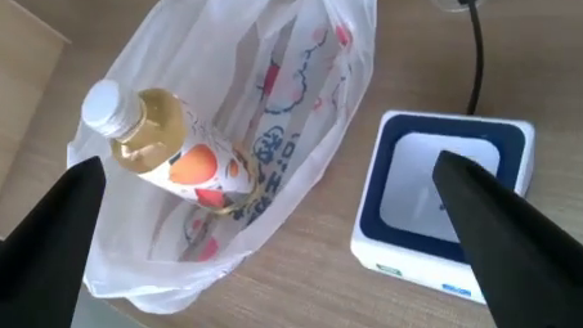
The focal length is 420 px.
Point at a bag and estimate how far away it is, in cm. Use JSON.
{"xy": [252, 41], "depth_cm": 45.9}
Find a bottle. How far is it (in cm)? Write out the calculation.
Pixel: (170, 147)
Edges: (143, 178), (195, 114)
Span in the image = sqrt((195 - 143)^2 + (178 - 114)^2) = 82 px
Real span: about 6.5 cm
Distance = focal length * real span / span in the image = 420 * 6.5 / 82 = 33.3 cm
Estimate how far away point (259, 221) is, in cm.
34.6
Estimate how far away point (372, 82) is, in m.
0.391
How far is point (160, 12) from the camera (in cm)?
38.4
